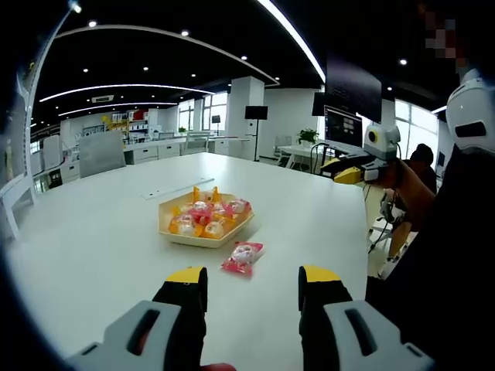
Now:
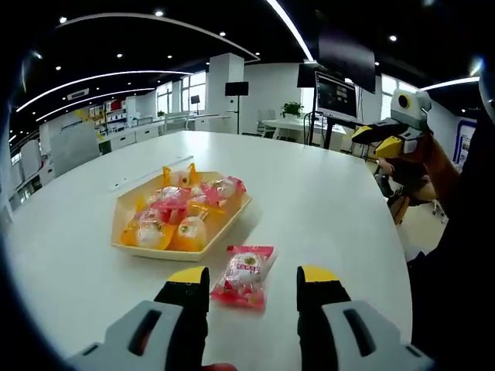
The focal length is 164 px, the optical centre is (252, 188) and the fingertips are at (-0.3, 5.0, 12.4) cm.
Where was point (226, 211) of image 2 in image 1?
[236, 221]
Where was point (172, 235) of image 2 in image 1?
[201, 231]
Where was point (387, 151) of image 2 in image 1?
[346, 178]
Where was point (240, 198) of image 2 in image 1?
[247, 214]
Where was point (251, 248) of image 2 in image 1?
[249, 243]
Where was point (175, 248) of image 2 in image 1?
[204, 237]
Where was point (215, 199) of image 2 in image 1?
[230, 212]
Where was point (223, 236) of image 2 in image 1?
[233, 235]
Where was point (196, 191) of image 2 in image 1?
[217, 206]
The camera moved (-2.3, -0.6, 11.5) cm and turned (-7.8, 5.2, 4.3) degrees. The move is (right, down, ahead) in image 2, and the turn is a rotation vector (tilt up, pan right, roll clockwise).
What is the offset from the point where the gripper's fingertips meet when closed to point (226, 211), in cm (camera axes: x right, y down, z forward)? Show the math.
In image 1: (236, 221)
Lens distortion: too large to triangulate
Estimated depth ≈ 20.7 cm
Right of the camera = (x − centre x) × depth / focal length = (226 − 252) × 20.7 / 164 = -3.3 cm
Down from the camera = (y − centre y) × depth / focal length = (211 − 188) × 20.7 / 164 = 2.9 cm
Offset = (right, down, depth) − fingertips = (-3.3, 2.9, 20.7) − (-0.3, 5.0, 12.4) = (-3.0, -2.1, 8.3) cm
Would closing now pinch that exact spot? no
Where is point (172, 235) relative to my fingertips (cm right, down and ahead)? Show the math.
In image 1: (201, 231)
Lens distortion: too large to triangulate
Estimated depth ≈ 15.8 cm
Right of the camera ≈ -8.7 cm
Down from the camera ≈ 5.1 cm
Offset = (right, down, depth) − fingertips = (-8.7, 5.1, 15.8) − (-0.3, 5.0, 12.4) = (-8.4, 0.1, 3.4) cm
Would closing now pinch that exact spot? no
